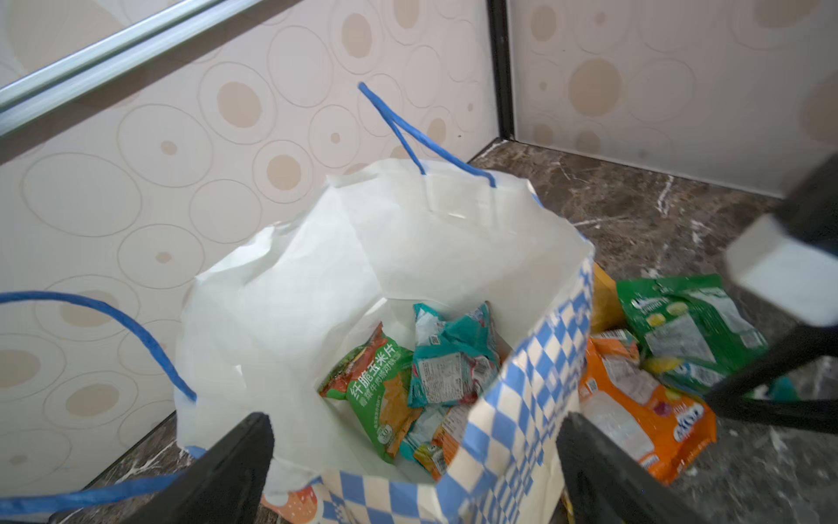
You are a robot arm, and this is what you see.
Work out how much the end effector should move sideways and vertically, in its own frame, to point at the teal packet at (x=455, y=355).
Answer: 4.7 centimeters right and 16.3 centimeters down.
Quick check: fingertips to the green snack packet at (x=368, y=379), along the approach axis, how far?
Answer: Roughly 21.5 centimeters.
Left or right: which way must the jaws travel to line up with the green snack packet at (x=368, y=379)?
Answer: Left.
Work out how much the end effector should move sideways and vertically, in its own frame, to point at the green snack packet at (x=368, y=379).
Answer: 6.3 centimeters left and 21.4 centimeters down.
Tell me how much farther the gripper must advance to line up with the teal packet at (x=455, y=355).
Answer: Roughly 20.1 centimeters.
